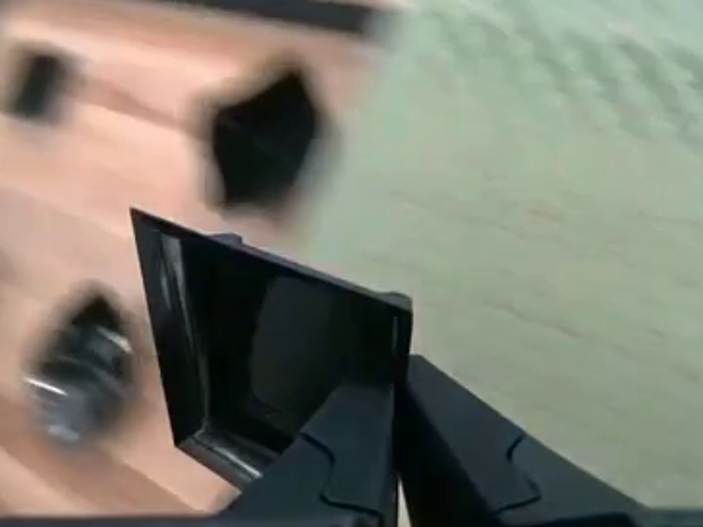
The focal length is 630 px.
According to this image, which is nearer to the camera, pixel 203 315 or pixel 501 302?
pixel 203 315

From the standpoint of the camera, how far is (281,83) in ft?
1.366

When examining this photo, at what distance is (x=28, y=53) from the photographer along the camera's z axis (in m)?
0.538

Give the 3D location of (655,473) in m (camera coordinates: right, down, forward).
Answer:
(0.143, 0.099, 0.294)

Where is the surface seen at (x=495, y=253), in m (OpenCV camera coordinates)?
(0.079, -0.005, 0.349)

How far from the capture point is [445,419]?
0.257 ft

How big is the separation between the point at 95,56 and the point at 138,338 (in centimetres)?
24.4

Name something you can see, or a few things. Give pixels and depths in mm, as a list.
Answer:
- square plate [261, 358]: 125 mm

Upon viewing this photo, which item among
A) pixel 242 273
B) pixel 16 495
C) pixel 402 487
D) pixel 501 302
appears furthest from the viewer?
pixel 16 495

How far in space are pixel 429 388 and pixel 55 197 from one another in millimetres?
472

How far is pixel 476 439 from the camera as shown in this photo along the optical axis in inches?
2.85

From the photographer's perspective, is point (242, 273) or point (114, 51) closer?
point (242, 273)

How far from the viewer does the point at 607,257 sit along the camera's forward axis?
32.6 cm

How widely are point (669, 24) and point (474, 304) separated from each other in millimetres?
185

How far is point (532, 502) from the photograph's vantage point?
5.9cm

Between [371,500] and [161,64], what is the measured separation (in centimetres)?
47.7

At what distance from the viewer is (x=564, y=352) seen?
0.323 metres

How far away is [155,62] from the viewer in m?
0.481
